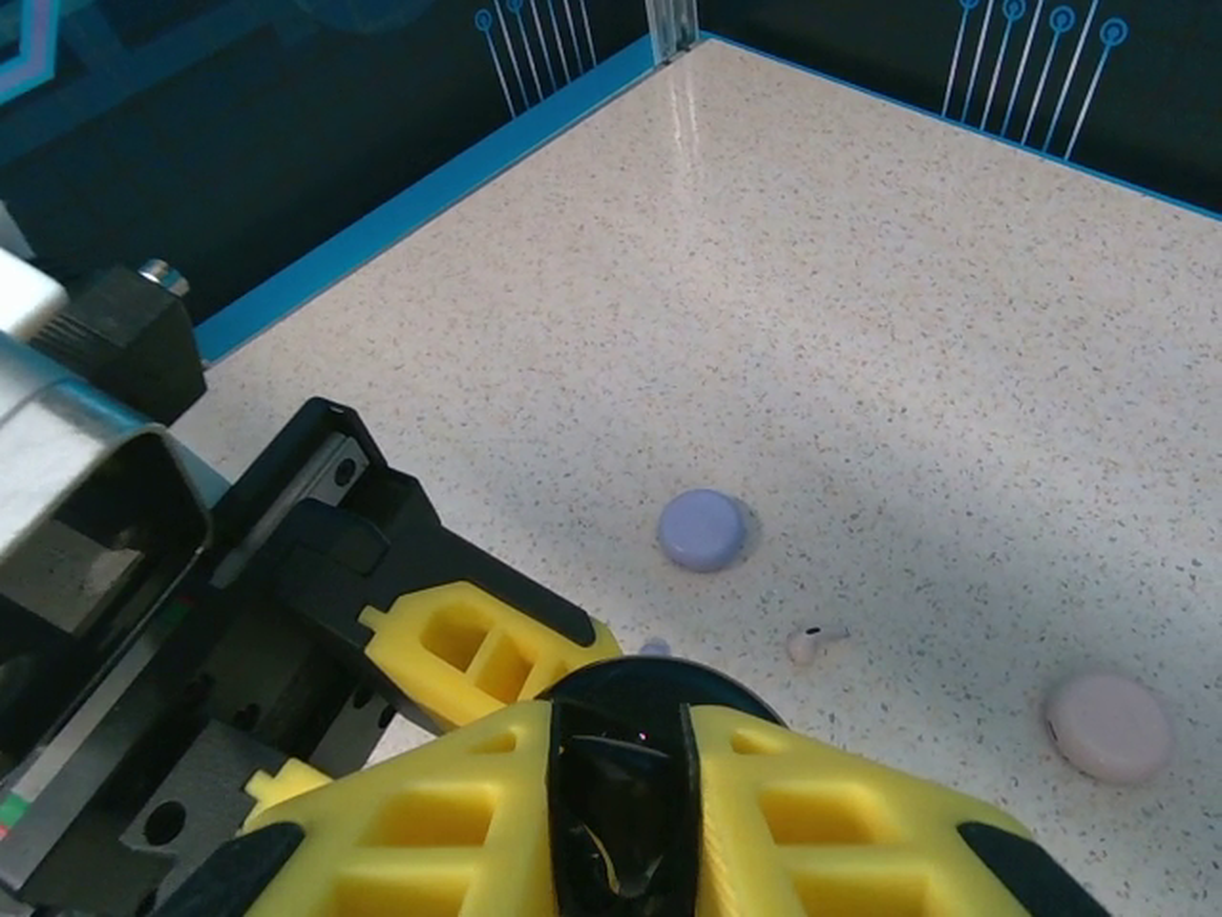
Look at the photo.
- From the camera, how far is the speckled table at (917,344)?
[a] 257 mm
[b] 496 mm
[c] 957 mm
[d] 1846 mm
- b
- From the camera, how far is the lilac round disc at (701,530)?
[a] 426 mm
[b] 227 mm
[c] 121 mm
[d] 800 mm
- a
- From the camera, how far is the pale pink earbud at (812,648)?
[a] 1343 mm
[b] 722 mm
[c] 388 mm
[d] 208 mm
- c
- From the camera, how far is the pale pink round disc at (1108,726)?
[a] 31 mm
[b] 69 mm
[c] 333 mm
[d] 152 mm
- c
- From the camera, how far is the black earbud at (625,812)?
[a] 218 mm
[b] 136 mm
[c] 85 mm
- c
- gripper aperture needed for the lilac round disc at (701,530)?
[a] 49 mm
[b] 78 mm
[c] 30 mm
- a
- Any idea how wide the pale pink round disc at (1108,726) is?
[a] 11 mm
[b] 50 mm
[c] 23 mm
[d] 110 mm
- b
